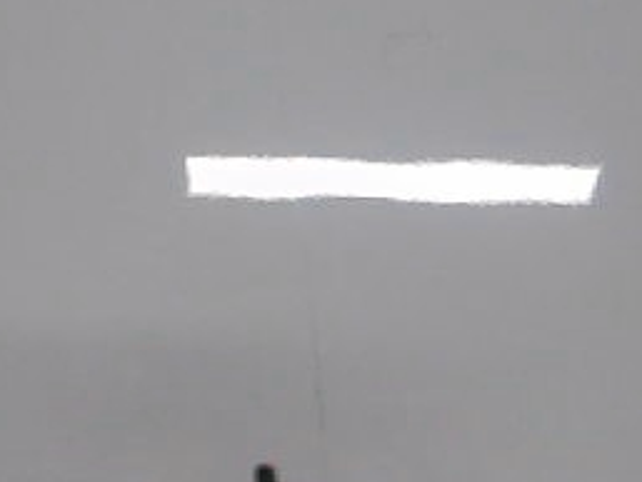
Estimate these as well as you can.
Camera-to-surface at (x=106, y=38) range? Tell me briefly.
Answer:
It's 31.6cm away.
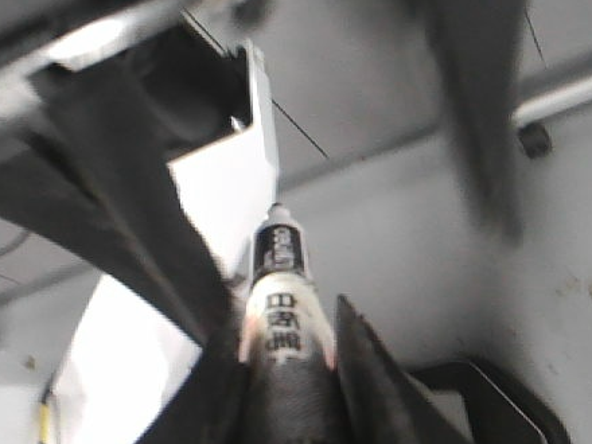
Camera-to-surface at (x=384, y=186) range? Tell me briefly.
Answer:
It's 135.7cm away.
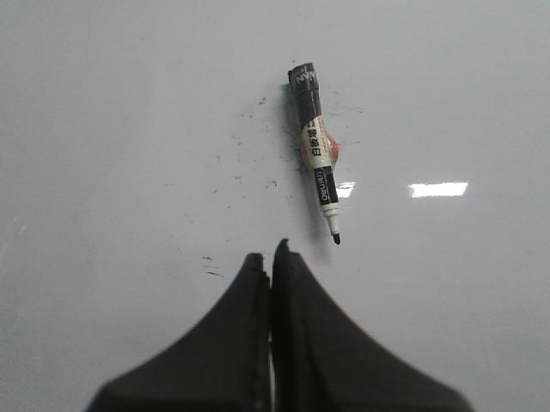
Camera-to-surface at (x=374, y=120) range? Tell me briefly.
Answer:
It's 34.2cm away.
